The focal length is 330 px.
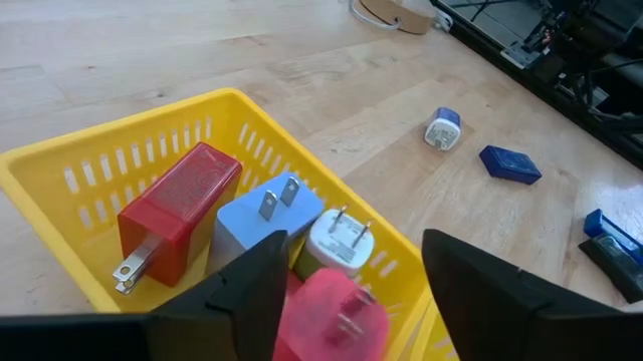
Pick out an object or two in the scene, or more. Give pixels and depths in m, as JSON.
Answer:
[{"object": "red plug block", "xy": [177, 217], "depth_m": 0.135}]

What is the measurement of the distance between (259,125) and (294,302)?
106mm

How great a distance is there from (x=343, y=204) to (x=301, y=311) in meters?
0.072

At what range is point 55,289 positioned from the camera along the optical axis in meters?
0.145

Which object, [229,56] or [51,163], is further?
[229,56]

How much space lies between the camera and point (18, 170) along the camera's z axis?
117 millimetres

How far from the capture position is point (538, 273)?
0.897 feet

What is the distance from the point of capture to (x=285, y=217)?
143 millimetres

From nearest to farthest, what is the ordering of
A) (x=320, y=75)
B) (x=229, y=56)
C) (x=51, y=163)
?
(x=51, y=163)
(x=229, y=56)
(x=320, y=75)

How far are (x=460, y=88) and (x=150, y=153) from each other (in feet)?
1.427

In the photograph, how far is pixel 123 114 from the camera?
21.8 cm

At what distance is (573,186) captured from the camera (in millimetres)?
406

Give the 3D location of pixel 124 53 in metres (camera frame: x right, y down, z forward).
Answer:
(-0.158, -0.103, 0.255)

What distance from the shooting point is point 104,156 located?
14.2 cm

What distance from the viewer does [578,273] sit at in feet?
0.966

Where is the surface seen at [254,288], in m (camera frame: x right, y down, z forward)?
(-0.015, 0.023, 0.071)

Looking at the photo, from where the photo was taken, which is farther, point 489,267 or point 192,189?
point 192,189

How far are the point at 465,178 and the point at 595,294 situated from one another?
0.148m
